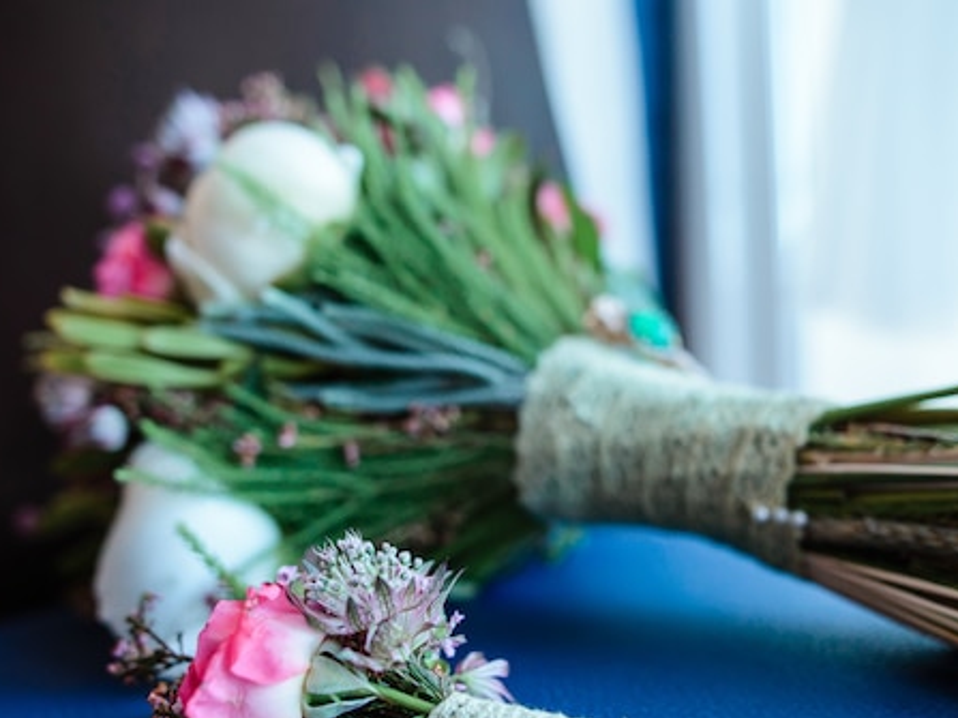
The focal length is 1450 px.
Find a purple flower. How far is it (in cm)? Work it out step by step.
Position in the image: (376, 603)
Edges: (301, 564), (459, 644)
Size in pixels = √((459 - 301)² + (644 - 564)²) = 177 px
Actual size ≈ 3.1 cm
Distance = focal length × actual size / size in pixels = 1450 × 3.1 / 177 = 25.4 cm
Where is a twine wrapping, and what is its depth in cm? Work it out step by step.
Position in the image: (661, 449)
Edges: (519, 412), (787, 485)
Size in pixels = √((787 - 519)² + (485 - 412)²) = 278 px
Actual size ≈ 6.7 cm
Distance = focal length × actual size / size in pixels = 1450 × 6.7 / 278 = 34.9 cm
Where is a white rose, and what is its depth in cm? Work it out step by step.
Position in the image: (172, 556)
Edges: (108, 626), (226, 496)
Size in pixels = √((226 - 108)² + (626 - 496)²) = 176 px
Actual size ≈ 4.2 cm
Distance = focal length × actual size / size in pixels = 1450 × 4.2 / 176 = 34.6 cm
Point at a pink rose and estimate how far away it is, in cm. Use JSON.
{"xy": [251, 676], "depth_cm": 24.9}
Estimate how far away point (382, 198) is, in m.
0.391
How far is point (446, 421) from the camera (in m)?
0.378
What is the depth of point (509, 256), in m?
0.410
